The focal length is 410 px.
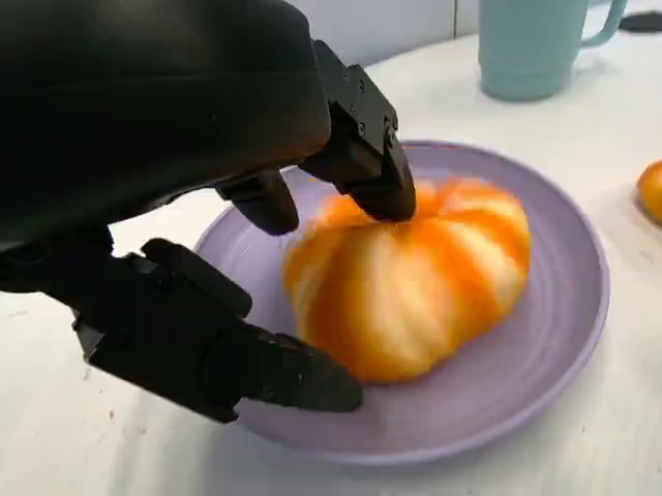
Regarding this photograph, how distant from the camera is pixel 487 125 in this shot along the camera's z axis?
317 mm

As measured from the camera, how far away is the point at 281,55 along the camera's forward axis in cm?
7.5

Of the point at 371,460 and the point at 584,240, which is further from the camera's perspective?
the point at 584,240

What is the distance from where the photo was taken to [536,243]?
0.681 ft

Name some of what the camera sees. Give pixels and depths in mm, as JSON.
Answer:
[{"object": "orange-and-white striped bread", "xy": [410, 275], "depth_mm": 152}, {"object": "lilac round plate", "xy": [560, 341], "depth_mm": 161}]

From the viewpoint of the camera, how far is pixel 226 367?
0.326 ft

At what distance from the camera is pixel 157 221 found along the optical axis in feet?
1.01

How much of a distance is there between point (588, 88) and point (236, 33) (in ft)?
1.18

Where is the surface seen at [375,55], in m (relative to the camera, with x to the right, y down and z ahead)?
(0.044, -0.220, 0.456)

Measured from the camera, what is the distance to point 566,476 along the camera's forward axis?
0.14m

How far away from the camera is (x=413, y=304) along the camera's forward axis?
0.496 feet

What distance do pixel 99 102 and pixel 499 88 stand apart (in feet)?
1.13

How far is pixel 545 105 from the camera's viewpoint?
0.32 metres

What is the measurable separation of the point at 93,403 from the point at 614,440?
0.754ft

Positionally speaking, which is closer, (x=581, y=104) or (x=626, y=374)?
(x=626, y=374)

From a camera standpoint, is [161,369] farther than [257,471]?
No

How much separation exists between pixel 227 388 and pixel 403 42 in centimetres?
45.0

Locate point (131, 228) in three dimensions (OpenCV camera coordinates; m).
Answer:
(-0.156, -0.016, 0.309)
